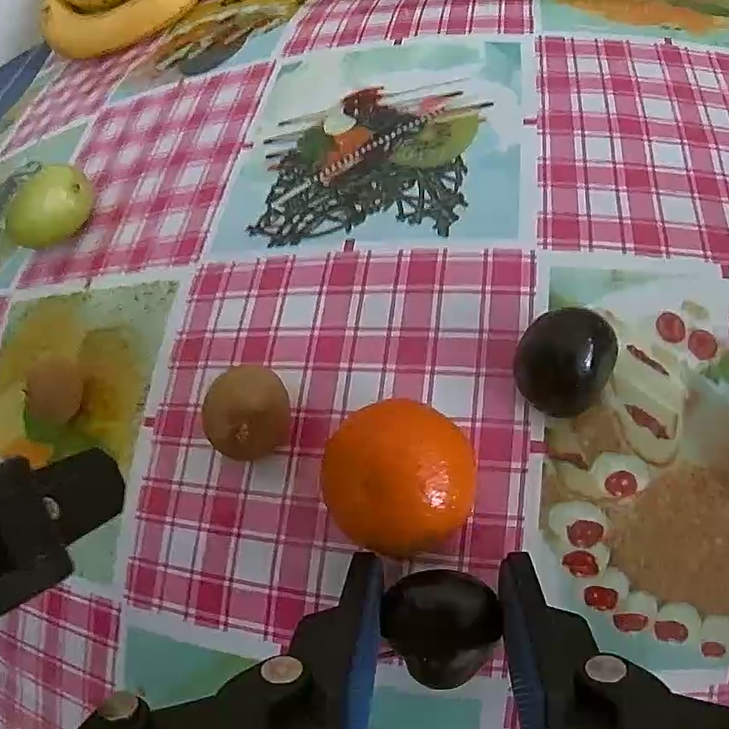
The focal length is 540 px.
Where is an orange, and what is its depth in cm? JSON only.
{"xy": [395, 466], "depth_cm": 11.5}
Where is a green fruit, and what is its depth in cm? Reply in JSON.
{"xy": [54, 201], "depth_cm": 17.8}
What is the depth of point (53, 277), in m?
0.198
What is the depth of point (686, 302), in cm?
14.6
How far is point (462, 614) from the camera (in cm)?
11.1
